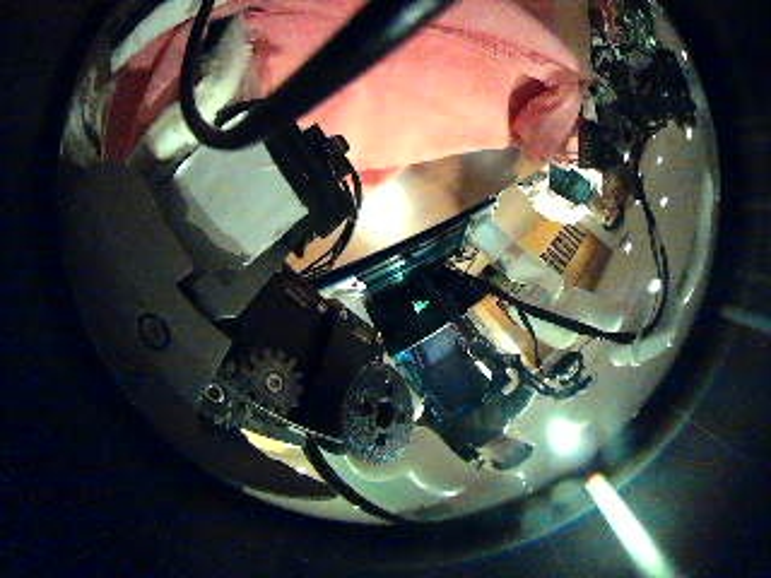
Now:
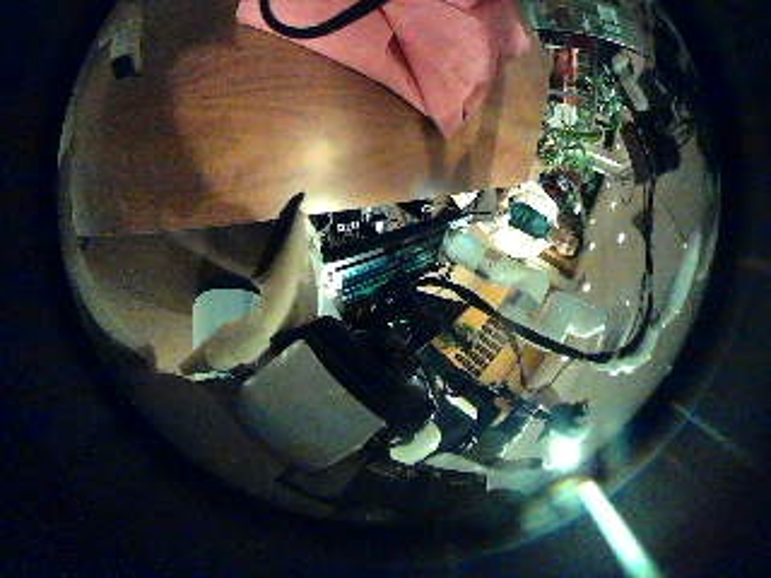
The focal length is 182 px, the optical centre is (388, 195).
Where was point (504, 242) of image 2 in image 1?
[544, 206]
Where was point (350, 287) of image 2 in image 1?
[374, 285]
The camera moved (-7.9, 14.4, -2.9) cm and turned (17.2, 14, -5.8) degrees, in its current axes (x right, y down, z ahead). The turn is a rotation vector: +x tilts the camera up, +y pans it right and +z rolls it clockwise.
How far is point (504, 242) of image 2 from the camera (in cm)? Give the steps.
Same point in image 1: (544, 206)
Lens distortion: too large to triangulate
Depth ~ 110.9 cm
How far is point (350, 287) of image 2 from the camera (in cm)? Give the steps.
Same point in image 1: (374, 285)
Lens distortion: too large to triangulate
Depth ~ 35.7 cm
